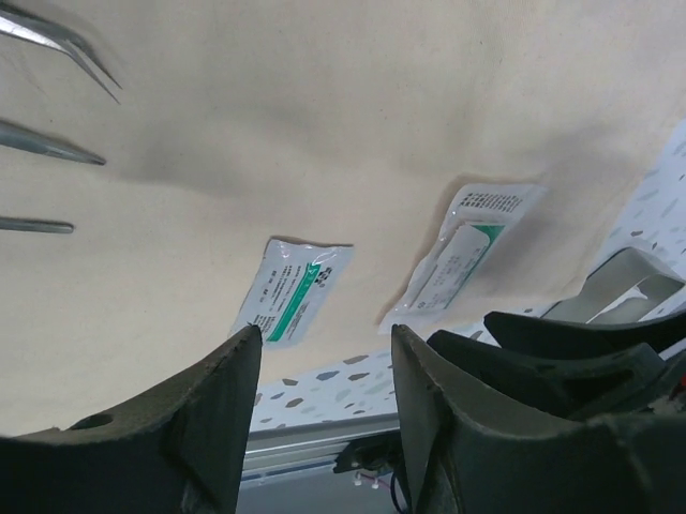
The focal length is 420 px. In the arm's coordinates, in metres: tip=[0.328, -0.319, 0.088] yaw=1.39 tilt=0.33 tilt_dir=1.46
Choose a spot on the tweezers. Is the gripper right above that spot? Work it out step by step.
Tweezers: at (23, 26)
Going straight down, the gripper lands at: (282, 209)
Error right in the image: about -0.066 m
Error up in the image: about 0.083 m
Image right, in the arm's axes = (cos(yaw), sin(yaw)) = (cos(1.39), sin(1.39)) = (0.180, 0.984)
Image up, in the arm's axes = (-sin(yaw), cos(yaw)) = (-0.984, 0.180)
Move = error right * image right + error up * image up = -0.066 * (0.180, 0.984) + 0.083 * (-0.984, 0.180) = (-0.094, -0.050) m
New position = tip + move = (0.328, -0.319) + (-0.094, -0.050) = (0.234, -0.369) m
Distance to move = sqrt((-0.094)^2 + (-0.050)^2) = 0.106 m
Lined up (within 0.02 m)? 0.106 >= 0.02, so no
